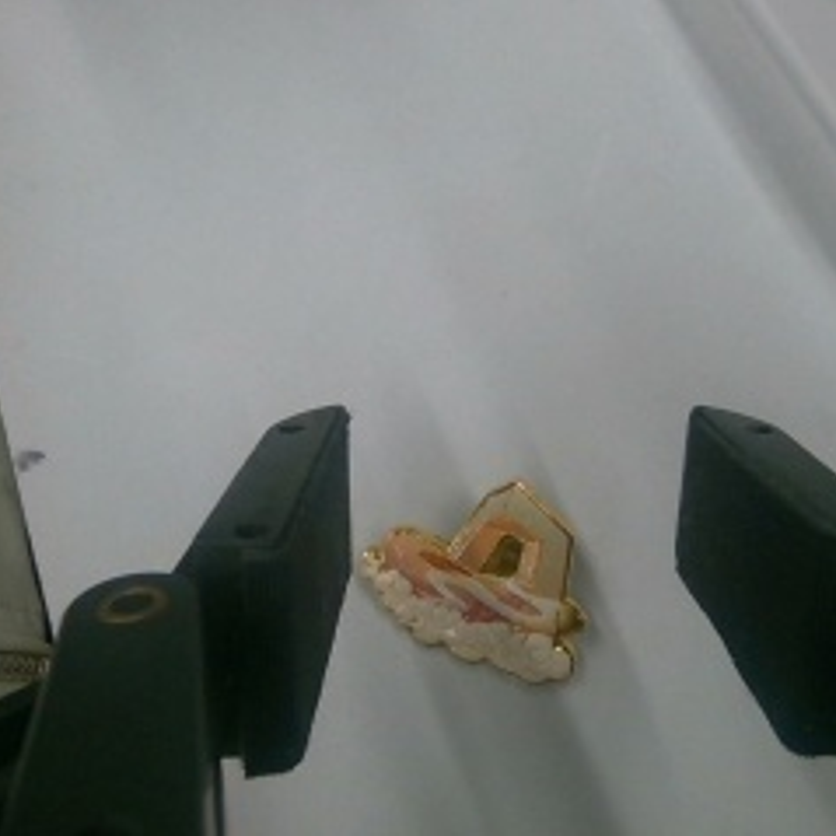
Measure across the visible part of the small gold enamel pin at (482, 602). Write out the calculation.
Real span ≈ 2.9 cm
Edge pixels: (409, 632), (568, 567)
Apparent span = √((568 - 409)² + (632 - 567)²) = 172 px
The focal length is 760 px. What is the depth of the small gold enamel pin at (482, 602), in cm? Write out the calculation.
Distance from the camera = focal length × real span / apparent span = 760 × 2.9 / 172 = 12.8 cm
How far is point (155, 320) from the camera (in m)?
0.150
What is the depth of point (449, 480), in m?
0.138
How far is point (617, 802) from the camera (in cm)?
12.1
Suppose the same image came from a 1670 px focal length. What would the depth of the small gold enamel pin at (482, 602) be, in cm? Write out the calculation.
Distance from the camera = focal length × real span / apparent span = 1670 × 2.9 / 172 = 28.2 cm
